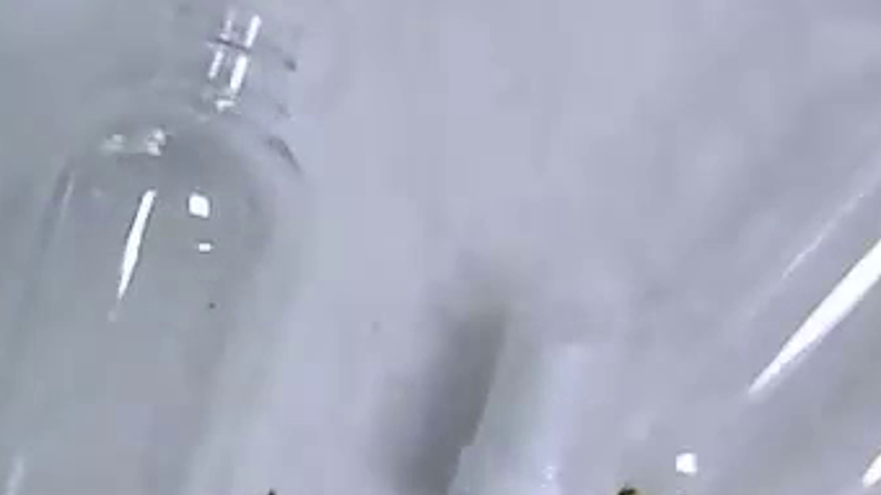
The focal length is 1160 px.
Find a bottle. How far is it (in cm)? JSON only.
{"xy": [143, 286], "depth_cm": 20.5}
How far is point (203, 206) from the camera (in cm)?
20.2
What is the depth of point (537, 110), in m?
0.193
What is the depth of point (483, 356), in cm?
19.9
